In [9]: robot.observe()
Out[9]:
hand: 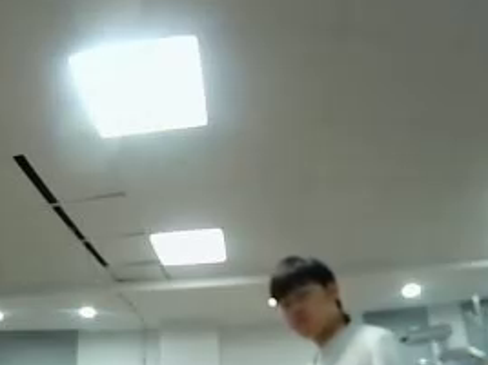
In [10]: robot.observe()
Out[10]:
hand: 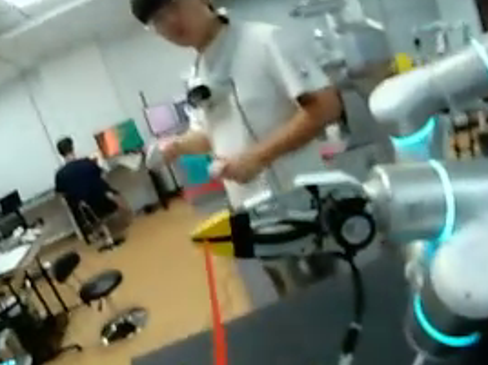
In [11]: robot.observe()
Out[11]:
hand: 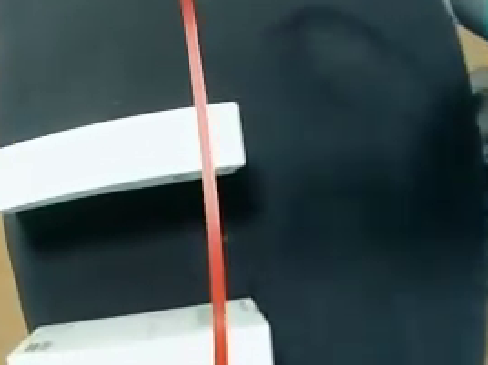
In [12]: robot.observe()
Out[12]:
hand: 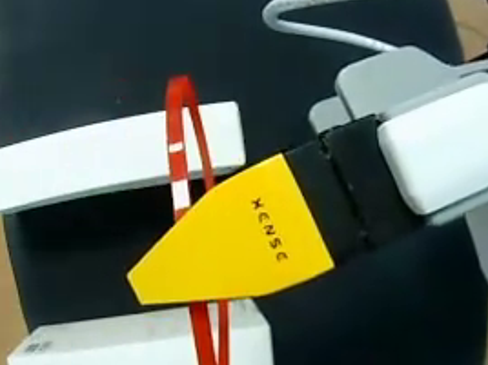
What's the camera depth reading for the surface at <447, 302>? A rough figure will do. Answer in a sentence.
I'd estimate 0.5 meters.

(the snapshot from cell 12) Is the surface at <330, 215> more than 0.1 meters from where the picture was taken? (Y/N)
N.

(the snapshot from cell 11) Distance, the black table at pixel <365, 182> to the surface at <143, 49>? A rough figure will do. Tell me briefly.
Just about 0.3 meters.

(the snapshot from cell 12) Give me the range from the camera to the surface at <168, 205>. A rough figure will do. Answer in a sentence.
I'd say 0.5 meters.

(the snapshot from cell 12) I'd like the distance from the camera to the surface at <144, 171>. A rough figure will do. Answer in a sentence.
I'd say 0.3 meters.

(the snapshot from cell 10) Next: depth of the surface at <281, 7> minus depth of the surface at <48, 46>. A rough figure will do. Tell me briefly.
1.0 meters.

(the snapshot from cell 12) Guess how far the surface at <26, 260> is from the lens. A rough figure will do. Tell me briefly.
Estimated at 0.4 meters.

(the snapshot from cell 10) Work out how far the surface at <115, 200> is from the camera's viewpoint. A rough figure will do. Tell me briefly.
4.0 meters or so.

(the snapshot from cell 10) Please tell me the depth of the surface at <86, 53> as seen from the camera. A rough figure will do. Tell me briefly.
4.6 meters, roughly.

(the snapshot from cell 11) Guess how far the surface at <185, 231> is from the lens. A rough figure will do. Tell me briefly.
About 0.5 meters.

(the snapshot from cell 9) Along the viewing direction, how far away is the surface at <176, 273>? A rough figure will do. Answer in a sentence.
The depth is 3.8 meters.

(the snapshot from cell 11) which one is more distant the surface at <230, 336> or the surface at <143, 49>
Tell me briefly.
Probably the surface at <143, 49>.

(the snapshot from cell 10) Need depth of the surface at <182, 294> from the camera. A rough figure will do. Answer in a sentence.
I'd say 2.6 meters.

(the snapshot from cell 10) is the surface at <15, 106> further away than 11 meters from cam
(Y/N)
N.

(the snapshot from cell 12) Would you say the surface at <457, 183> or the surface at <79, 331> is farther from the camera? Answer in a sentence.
The surface at <79, 331> lies farther out.

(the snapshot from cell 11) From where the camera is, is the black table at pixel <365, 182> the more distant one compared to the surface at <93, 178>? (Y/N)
Y.

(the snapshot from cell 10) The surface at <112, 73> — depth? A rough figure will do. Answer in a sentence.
That's 4.7 meters.

